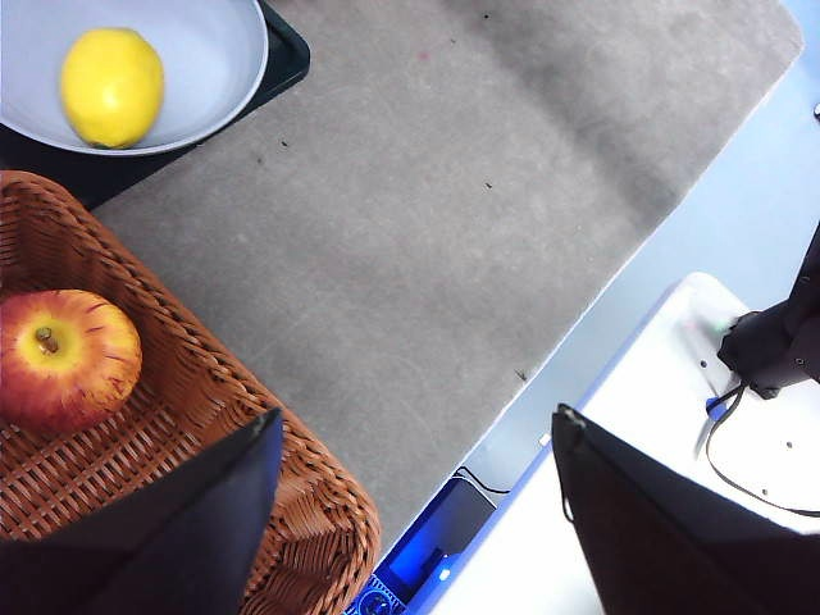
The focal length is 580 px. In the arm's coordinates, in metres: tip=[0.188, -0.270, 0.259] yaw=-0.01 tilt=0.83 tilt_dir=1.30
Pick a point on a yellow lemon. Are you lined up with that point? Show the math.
Yellow lemon: at (112, 85)
Where the gripper would land if lowered straight down: (318, 515)
Error right in the picture: about -0.144 m
Error up in the picture: about 0.246 m
Picture right, in the arm's axes = (cos(yaw), sin(yaw)) = (cos(-0.01), sin(-0.01)) = (1.000, -0.010)
Picture up, in the arm's axes = (-sin(yaw), cos(yaw)) = (0.010, 1.000)
Move = error right * picture right + error up * picture up = -0.144 * (1.000, -0.010) + 0.246 * (0.010, 1.000) = (-0.142, 0.247) m
New position = tip + move = (0.188, -0.270) + (-0.142, 0.247) = (0.046, -0.023) m
Distance to move = sqrt((-0.142)^2 + 0.247^2) = 0.285 m
Lined up (within 0.02 m)? 0.285 >= 0.02, so no
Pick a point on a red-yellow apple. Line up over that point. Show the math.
Red-yellow apple: at (63, 359)
Where the gripper would land if lowered straight down: (318, 515)
Error right in the picture: about -0.128 m
Error up in the picture: about 0.064 m
Picture right, in the arm's axes = (cos(yaw), sin(yaw)) = (cos(-0.01), sin(-0.01)) = (1.000, -0.010)
Picture up, in the arm's axes = (-sin(yaw), cos(yaw)) = (0.010, 1.000)
Move = error right * picture right + error up * picture up = -0.128 * (1.000, -0.010) + 0.064 * (0.010, 1.000) = (-0.127, 0.065) m
New position = tip + move = (0.188, -0.270) + (-0.127, 0.065) = (0.061, -0.205) m
Distance to move = sqrt((-0.127)^2 + 0.065^2) = 0.143 m
Lined up before the move (within 0.02 m)? 0.143 >= 0.02, so no
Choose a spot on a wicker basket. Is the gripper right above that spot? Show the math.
Wicker basket: at (194, 423)
Where the gripper would land if lowered straight down: (318, 515)
Error right in the picture: about -0.073 m
Error up in the picture: about 0.051 m
Picture right, in the arm's axes = (cos(yaw), sin(yaw)) = (cos(-0.01), sin(-0.01)) = (1.000, -0.010)
Picture up, in the arm's axes = (-sin(yaw), cos(yaw)) = (0.010, 1.000)
Move = error right * picture right + error up * picture up = -0.073 * (1.000, -0.010) + 0.051 * (0.010, 1.000) = (-0.072, 0.052) m
New position = tip + move = (0.188, -0.270) + (-0.072, 0.052) = (0.116, -0.218) m
Distance to move = sqrt((-0.072)^2 + 0.052^2) = 0.089 m
Lined up (within 0.02 m)? 0.089 >= 0.02, so no
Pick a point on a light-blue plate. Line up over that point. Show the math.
Light-blue plate: at (218, 53)
Where the gripper would land if lowered straight down: (318, 515)
Error right in the picture: about -0.095 m
Error up in the picture: about 0.336 m
Picture right, in the arm's axes = (cos(yaw), sin(yaw)) = (cos(-0.01), sin(-0.01)) = (1.000, -0.010)
Picture up, in the arm's axes = (-sin(yaw), cos(yaw)) = (0.010, 1.000)
Move = error right * picture right + error up * picture up = -0.095 * (1.000, -0.010) + 0.336 * (0.010, 1.000) = (-0.092, 0.337) m
New position = tip + move = (0.188, -0.270) + (-0.092, 0.337) = (0.096, 0.067) m
Distance to move = sqrt((-0.092)^2 + 0.337^2) = 0.349 m
Lined up before the move (within 0.02 m)? 0.349 >= 0.02, so no
